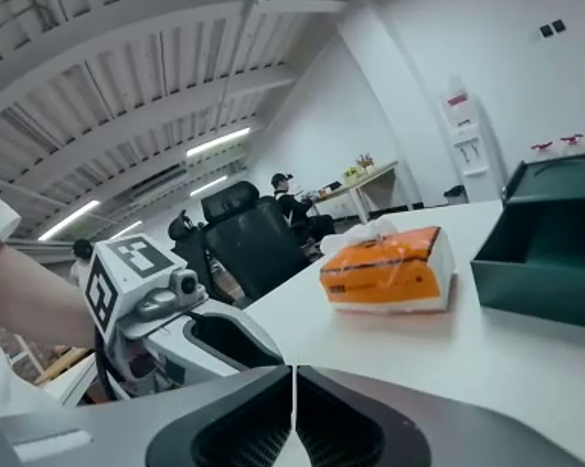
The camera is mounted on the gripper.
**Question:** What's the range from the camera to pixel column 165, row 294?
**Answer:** Maybe 17.2 centimetres.

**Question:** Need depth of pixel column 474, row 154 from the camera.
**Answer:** Looks like 192.3 centimetres.

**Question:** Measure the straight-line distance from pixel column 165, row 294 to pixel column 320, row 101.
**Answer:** About 415.8 centimetres, straight-line.

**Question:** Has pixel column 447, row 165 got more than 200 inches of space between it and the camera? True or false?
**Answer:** False

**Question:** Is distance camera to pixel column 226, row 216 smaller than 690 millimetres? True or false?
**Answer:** False

